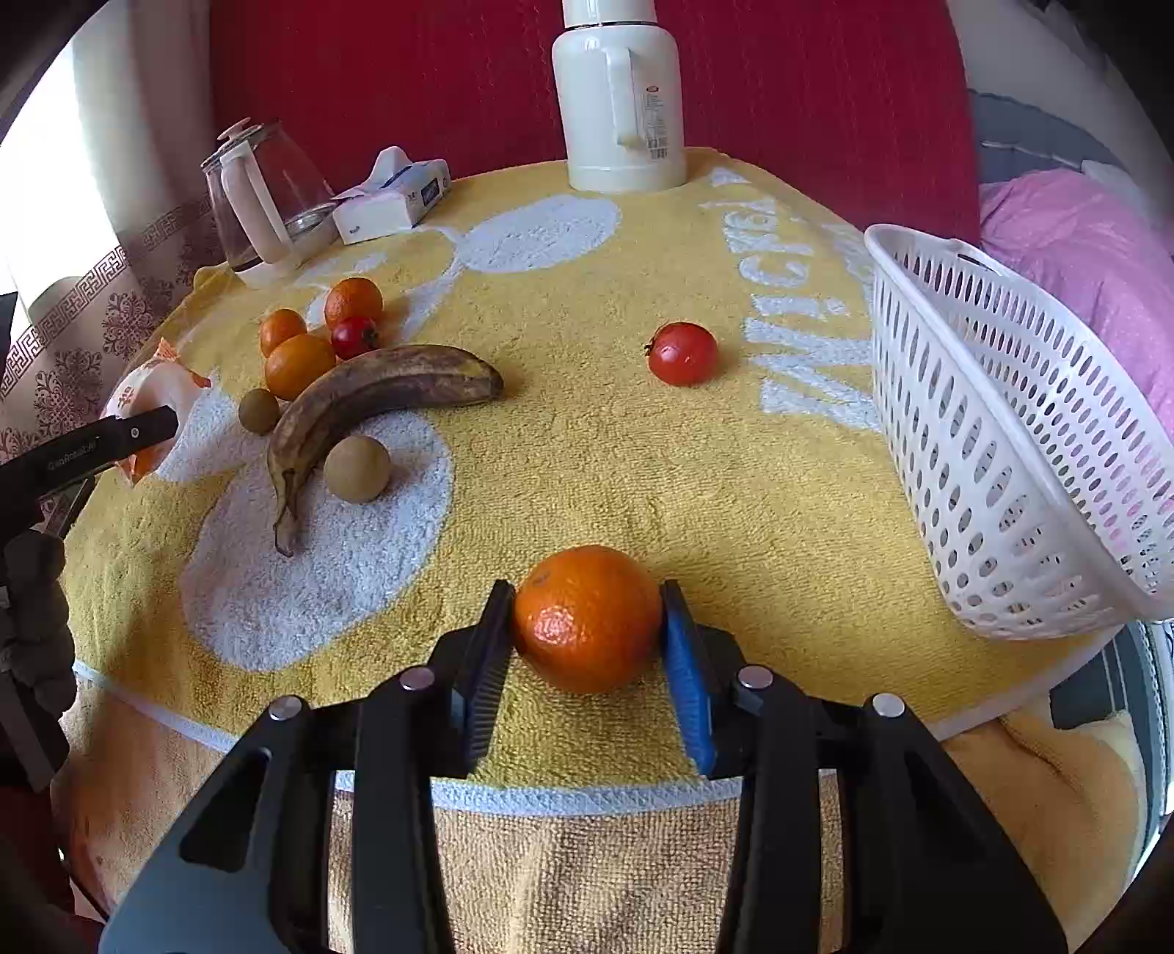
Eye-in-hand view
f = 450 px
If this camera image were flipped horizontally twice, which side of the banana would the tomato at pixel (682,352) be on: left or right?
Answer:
right
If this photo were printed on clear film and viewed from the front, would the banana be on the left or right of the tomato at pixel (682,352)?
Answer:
left
